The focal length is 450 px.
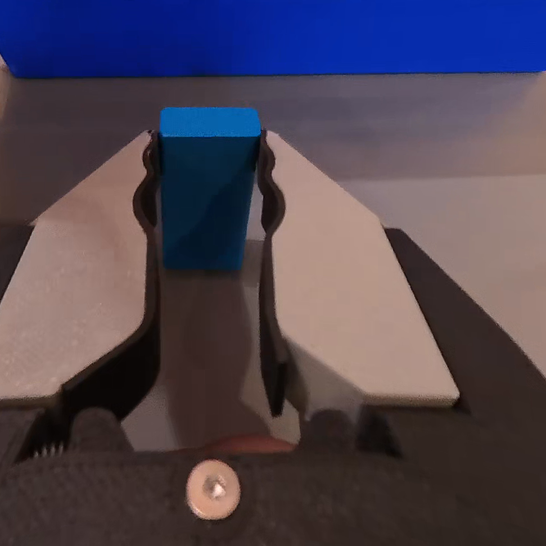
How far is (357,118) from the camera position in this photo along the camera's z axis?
0.686 ft

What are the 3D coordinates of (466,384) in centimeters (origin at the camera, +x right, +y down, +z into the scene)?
(2.7, 1.4, 7.4)

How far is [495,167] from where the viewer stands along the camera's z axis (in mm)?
213

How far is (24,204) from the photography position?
0.17m

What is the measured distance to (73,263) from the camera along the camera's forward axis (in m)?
0.08

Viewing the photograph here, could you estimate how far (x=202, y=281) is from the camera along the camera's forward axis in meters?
0.17

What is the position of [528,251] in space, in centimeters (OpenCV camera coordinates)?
(10.1, -1.3, 20.3)

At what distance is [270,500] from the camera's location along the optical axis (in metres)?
0.06

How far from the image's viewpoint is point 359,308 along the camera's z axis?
8.2 centimetres

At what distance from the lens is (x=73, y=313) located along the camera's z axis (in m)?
0.07

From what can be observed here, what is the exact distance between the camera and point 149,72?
0.627 feet
